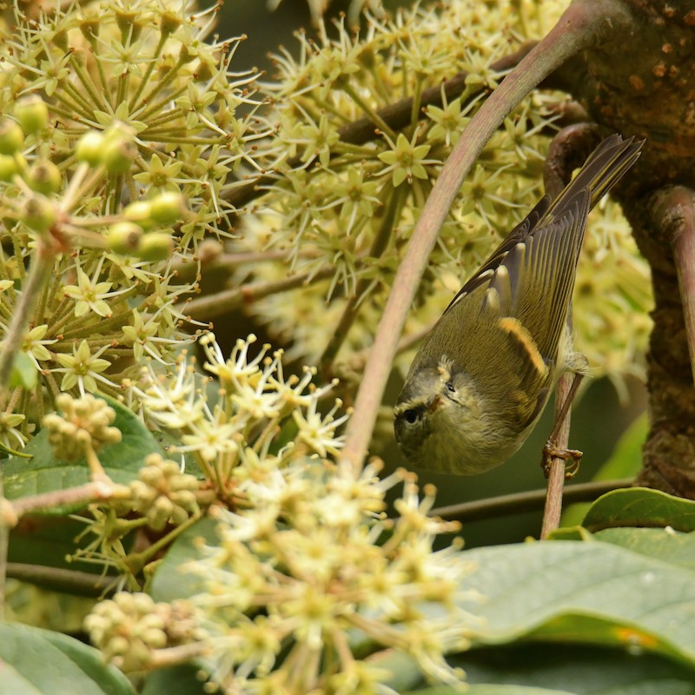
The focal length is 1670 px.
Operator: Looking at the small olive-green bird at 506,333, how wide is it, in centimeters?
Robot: Looks like 3.3 centimeters.
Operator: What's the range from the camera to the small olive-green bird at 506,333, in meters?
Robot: Approximately 0.380 meters.
